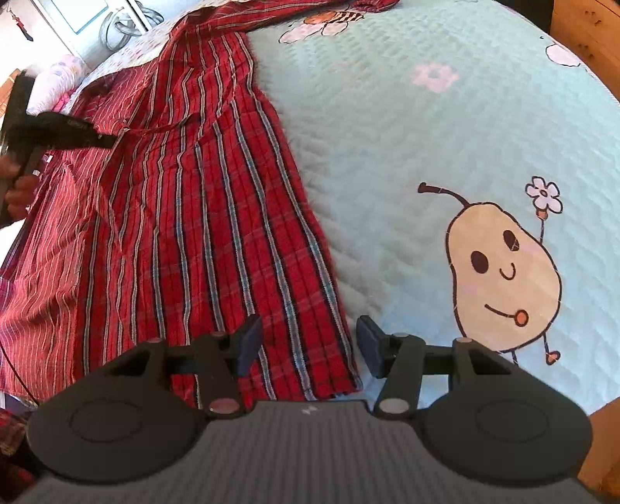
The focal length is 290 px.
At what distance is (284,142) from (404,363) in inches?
6.87

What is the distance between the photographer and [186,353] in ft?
0.265

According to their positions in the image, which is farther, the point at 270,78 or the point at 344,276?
the point at 270,78

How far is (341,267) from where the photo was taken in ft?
0.502

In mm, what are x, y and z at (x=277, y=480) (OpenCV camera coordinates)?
(-6, 36, 36)

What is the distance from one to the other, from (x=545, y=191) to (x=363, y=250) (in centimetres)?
12.0

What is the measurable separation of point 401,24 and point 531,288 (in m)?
0.288

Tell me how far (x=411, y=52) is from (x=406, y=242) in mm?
194

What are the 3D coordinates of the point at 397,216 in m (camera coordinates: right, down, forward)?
(0.045, -0.024, 0.153)

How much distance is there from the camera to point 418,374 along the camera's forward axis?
7.0 centimetres

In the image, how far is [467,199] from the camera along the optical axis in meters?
0.143

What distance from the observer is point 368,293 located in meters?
0.143

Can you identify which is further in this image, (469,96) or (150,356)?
(469,96)

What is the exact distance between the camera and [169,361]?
3.00 inches

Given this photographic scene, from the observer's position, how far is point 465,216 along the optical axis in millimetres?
140

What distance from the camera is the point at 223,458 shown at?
40mm

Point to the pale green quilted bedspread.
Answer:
(388, 135)

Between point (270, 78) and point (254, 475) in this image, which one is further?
point (270, 78)
